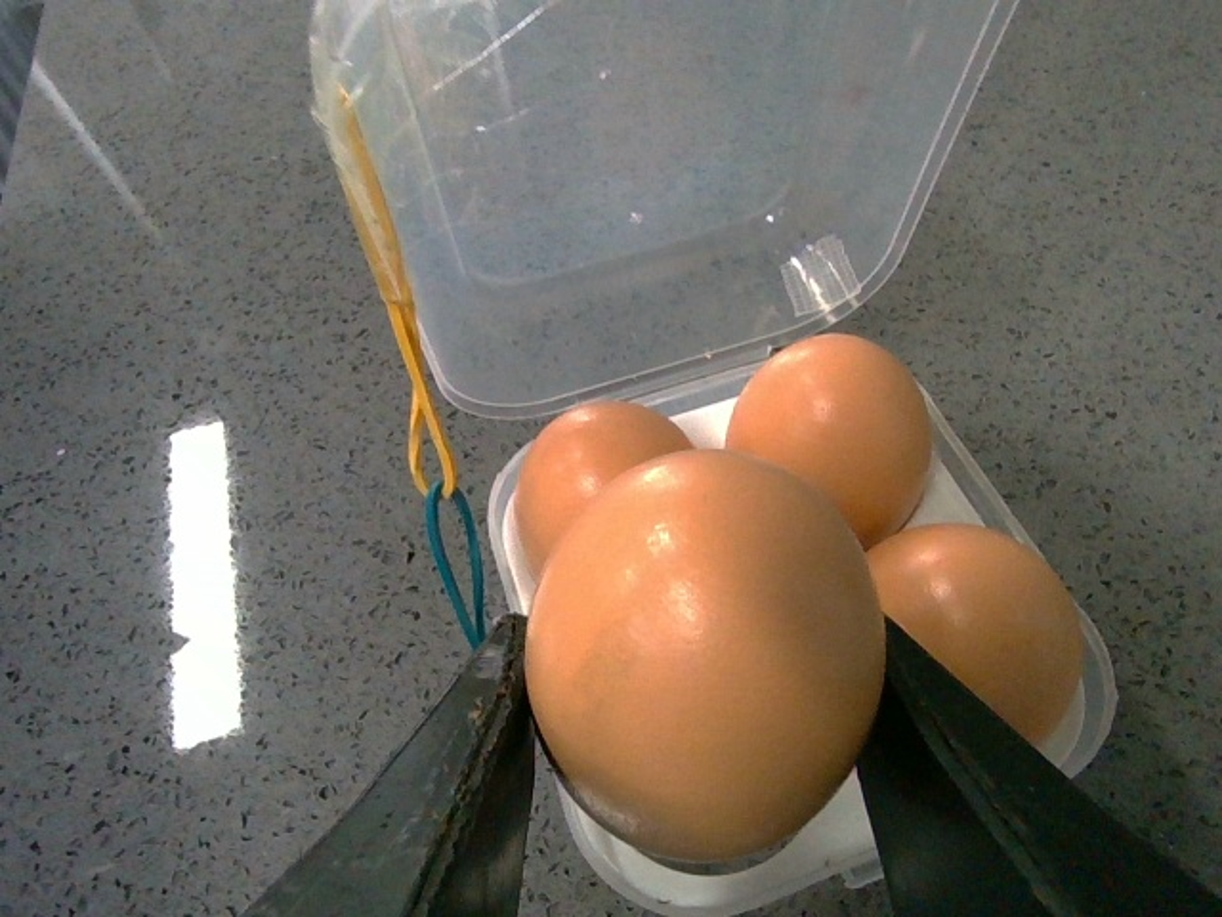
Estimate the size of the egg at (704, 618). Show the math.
Physical size: about 4.3 cm
Edges: (704, 451), (704, 860)
Size in the image = 860 - 451 = 409 px
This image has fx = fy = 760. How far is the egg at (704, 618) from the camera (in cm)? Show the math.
Distance from the camera = focal length * physical size / size in the image = 760 * 4.3 / 409 = 8.0 cm
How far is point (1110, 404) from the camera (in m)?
0.211
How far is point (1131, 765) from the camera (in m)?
0.158
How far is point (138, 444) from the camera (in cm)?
22.2
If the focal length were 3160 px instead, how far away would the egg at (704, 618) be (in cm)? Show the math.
Distance from the camera = focal length * physical size / size in the image = 3160 * 4.3 / 409 = 33.2 cm
